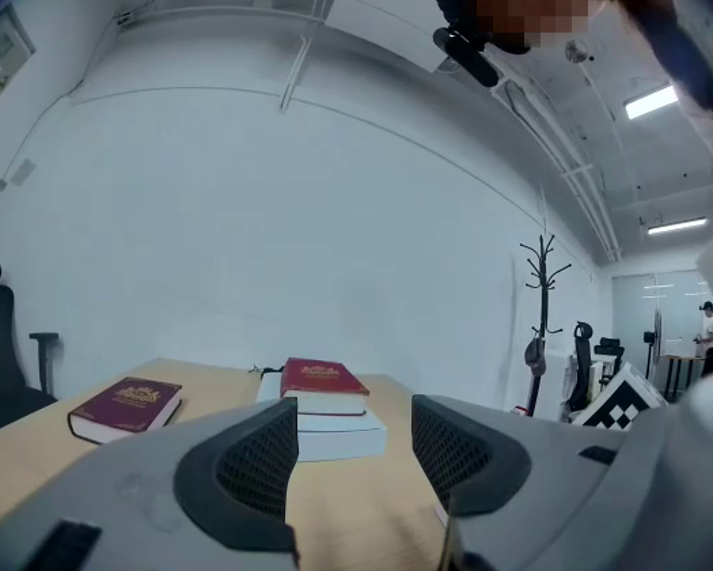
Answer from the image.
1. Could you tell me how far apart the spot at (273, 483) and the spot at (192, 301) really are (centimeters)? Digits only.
84
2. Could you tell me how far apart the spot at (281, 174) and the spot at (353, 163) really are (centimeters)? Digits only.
36
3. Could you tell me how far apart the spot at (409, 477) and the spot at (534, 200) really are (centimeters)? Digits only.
257
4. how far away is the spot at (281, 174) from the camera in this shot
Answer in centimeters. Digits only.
82
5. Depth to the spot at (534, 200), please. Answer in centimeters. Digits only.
167
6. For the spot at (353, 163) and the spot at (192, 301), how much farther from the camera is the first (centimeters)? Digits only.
30
